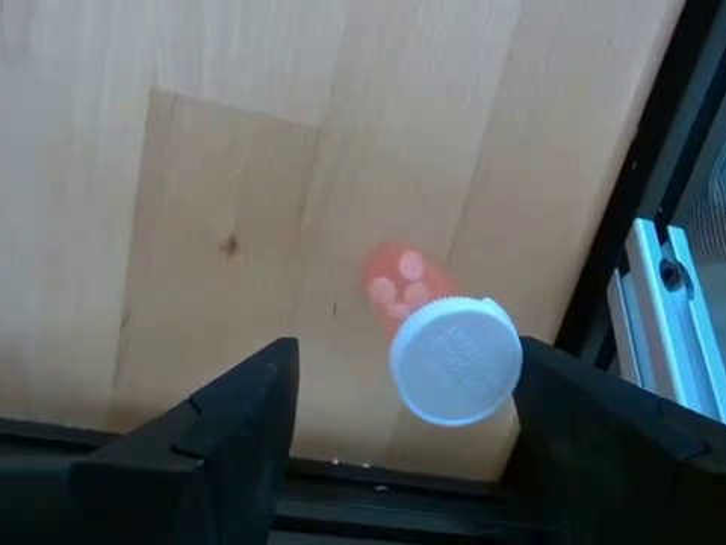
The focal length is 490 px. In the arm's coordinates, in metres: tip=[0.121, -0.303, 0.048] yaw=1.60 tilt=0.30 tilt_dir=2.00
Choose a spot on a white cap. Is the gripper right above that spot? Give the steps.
White cap: pixel (454, 359)
Going straight down, the gripper lands at: (398, 361)
Gap right in the image ~ 0.004 m
Gap up in the image ~ 0.007 m
Image right, in the arm's axes = (cos(yaw), sin(yaw)) = (cos(1.60), sin(1.60)) = (-0.029, 1.000)
Image up, in the arm's axes = (-sin(yaw), cos(yaw)) = (-1.000, -0.029)
Move = gap right * image right + gap up * image up = 0.004 * (-0.029, 1.000) + 0.007 * (-1.000, -0.029) = (-0.007, 0.004) m
Goal = tip + move = (0.121, -0.303) + (-0.007, 0.004) = (0.114, -0.299) m
Length of the move = sqrt((-0.007)**2 + 0.004**2) = 0.008 m
Lined up (within 0.02 m)? 0.008 < 0.02, so yes
